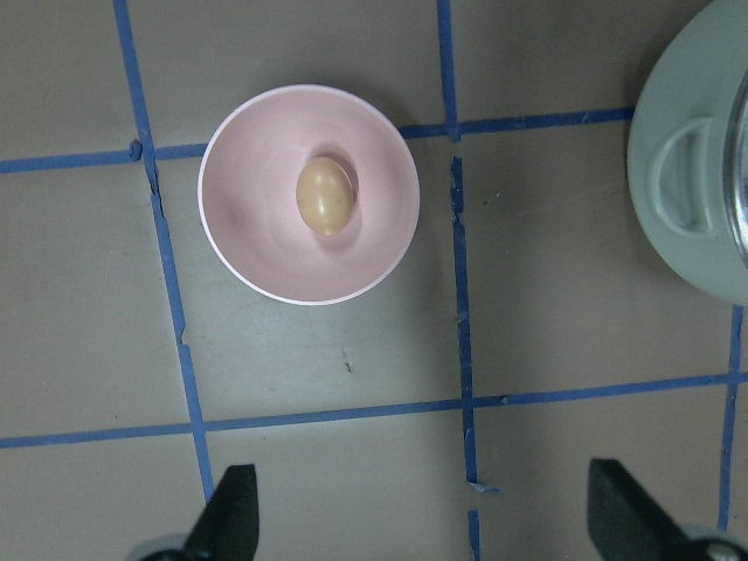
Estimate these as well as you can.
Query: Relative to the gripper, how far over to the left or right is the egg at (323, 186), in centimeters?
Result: 5.3 cm to the left, more or less.
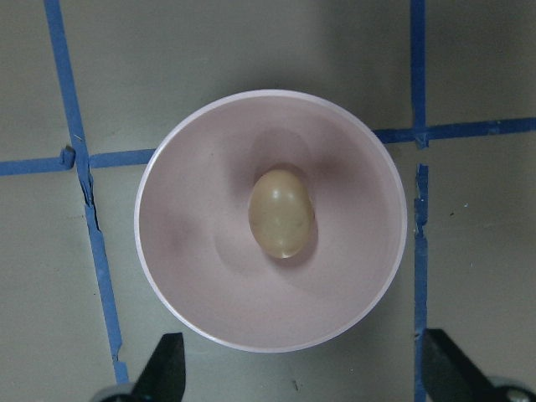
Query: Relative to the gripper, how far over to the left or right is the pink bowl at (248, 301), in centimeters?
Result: 2.8 cm to the left, more or less.
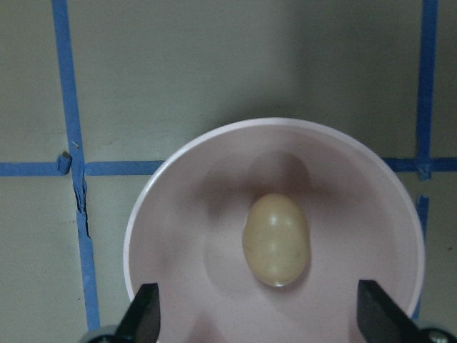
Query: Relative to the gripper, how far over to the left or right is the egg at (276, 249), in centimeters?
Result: 1.5 cm to the right, more or less.
